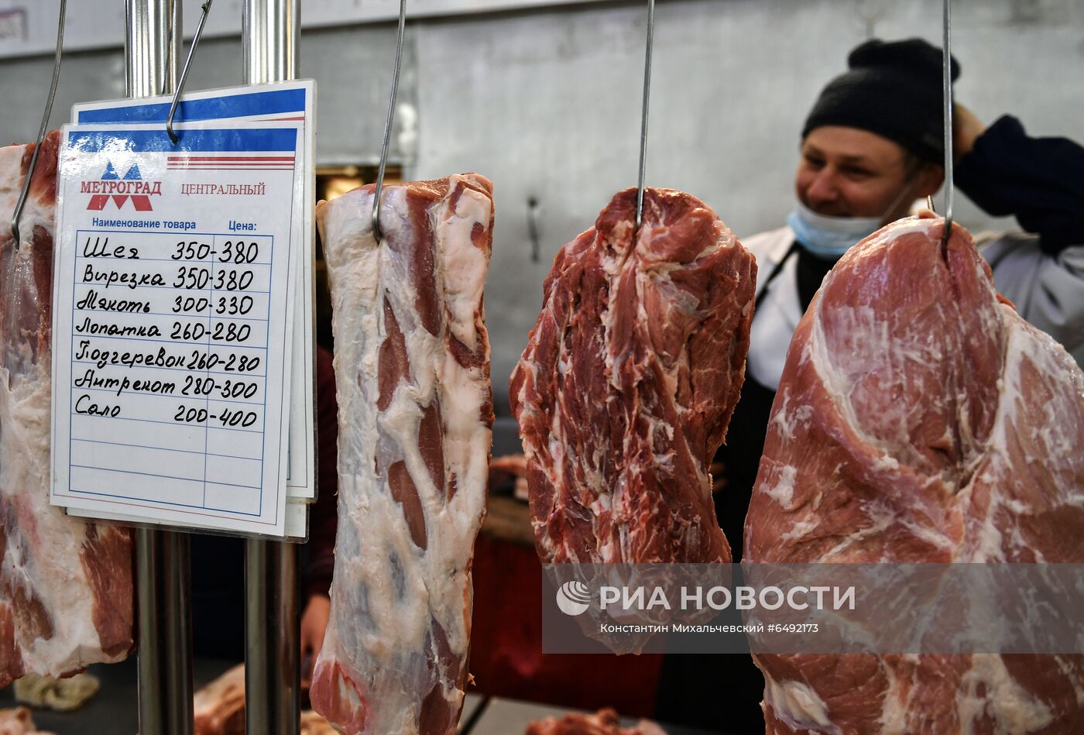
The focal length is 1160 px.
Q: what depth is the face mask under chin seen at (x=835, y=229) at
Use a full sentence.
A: The distance between the lens and the face mask under chin seen at (x=835, y=229) is 178.6 centimeters.
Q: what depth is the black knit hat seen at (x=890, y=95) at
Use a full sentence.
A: The distance between the lens and the black knit hat seen at (x=890, y=95) is 172.8 centimeters.
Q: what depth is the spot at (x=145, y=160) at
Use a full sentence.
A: The distance between the lens and the spot at (x=145, y=160) is 88.1 centimeters.
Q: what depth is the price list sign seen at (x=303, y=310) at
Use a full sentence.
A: The distance between the lens and the price list sign seen at (x=303, y=310) is 83.0 centimeters.
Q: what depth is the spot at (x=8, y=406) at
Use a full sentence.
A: The distance between the lens and the spot at (x=8, y=406) is 97.2 centimeters.
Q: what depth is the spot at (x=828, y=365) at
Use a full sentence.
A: The distance between the lens and the spot at (x=828, y=365) is 78.8 centimeters.
